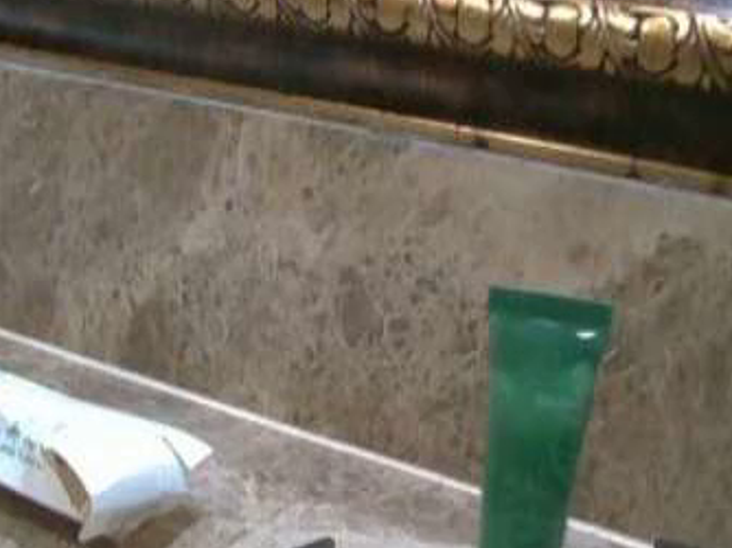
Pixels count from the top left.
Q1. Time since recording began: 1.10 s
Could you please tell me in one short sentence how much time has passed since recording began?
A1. 1.10 s have passed since recording began.

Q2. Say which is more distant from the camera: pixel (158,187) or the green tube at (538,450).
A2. Pixel (158,187).

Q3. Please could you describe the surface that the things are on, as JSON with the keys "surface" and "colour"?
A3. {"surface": "stone-look countertop", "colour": "mottled brown"}

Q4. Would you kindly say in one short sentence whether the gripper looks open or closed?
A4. The gripper looks open, as the dark tips at the bottom edge are well apart.

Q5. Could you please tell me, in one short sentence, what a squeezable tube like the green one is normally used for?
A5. It is normally used to hold and squeeze out a cream, gel or paste.

